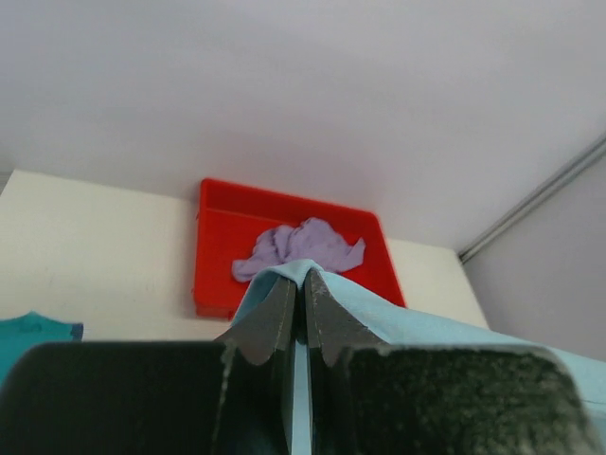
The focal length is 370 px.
What's the depth of the surface at [533, 62] in this frame?

about 25.4 in

Along the viewing direction, how far away is the surface at [476, 293]?

about 42.7 in

Find the distance between the surface at [183, 204] and the surface at [80, 179].

about 8.0 in

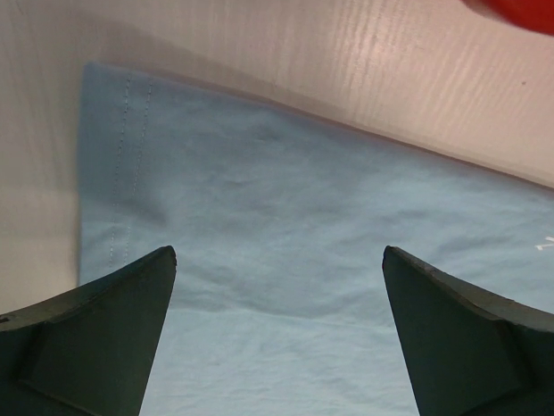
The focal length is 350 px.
What's the depth of the surface at [12, 14] in this frame?

about 4.4 in

Along the viewing direction, how far away is the surface at [101, 355]?

about 3.5 in

Find the distance between the surface at [225, 281] and the surface at [480, 92].

about 6.2 in

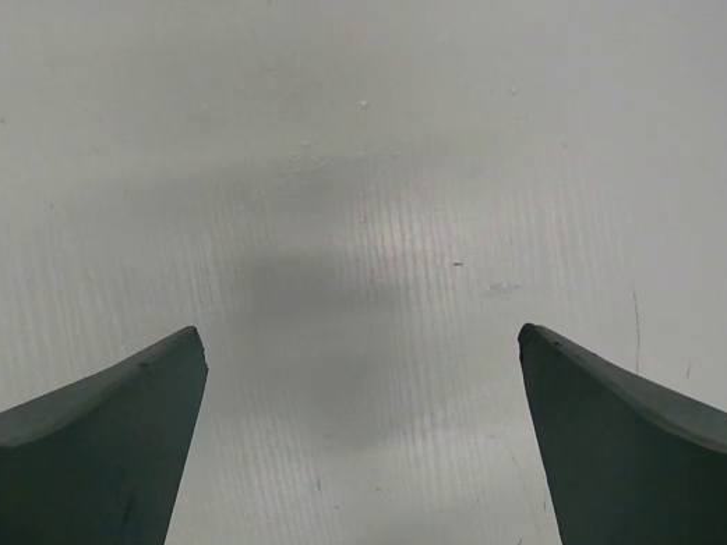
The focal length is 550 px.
What's the depth of the surface at [299, 247] in this frame?

about 9.5 in

Along the viewing direction, how far away is the surface at [359, 298]?

about 9.7 in

Find the distance between the surface at [299, 247] and the surface at [501, 409].

about 4.8 in

